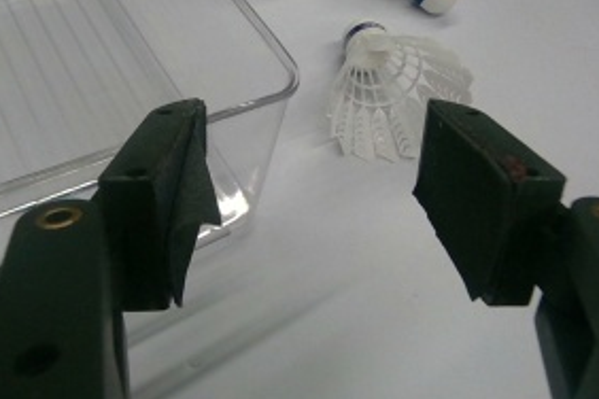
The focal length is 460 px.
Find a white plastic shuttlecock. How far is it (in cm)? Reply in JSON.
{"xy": [402, 71], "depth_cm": 22.9}
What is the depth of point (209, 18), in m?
0.257
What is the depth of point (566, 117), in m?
0.270
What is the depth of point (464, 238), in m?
0.094
